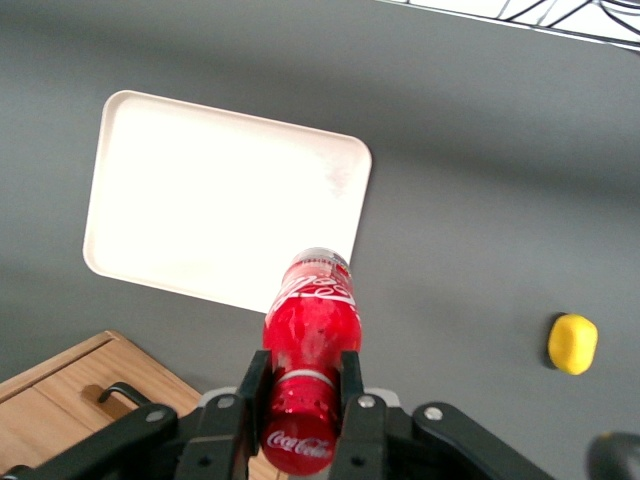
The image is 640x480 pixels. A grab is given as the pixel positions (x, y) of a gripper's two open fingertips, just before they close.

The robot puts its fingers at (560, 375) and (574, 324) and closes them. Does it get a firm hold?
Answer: No

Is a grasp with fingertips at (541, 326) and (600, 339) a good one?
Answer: Yes

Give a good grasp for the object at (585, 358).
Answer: [[557, 371], [589, 316]]

